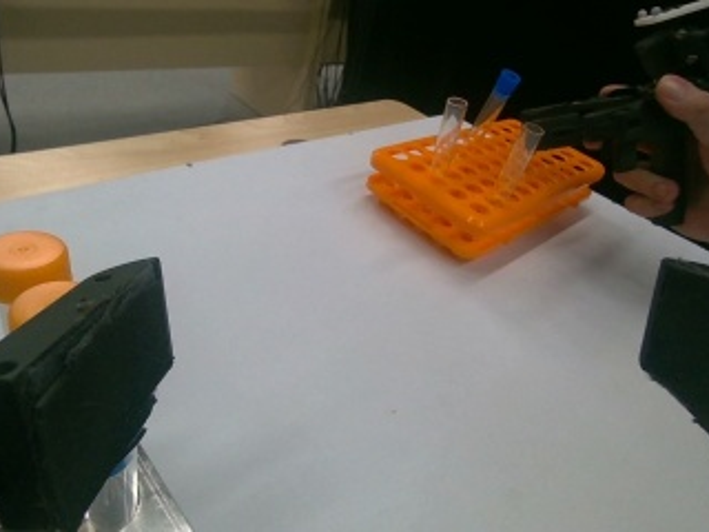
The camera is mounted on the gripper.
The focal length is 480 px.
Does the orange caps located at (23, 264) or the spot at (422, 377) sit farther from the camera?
spot at (422, 377)
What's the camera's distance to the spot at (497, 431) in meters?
0.271
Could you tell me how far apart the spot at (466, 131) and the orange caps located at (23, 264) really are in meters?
0.441
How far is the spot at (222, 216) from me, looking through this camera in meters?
0.377
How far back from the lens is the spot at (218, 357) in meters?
0.271
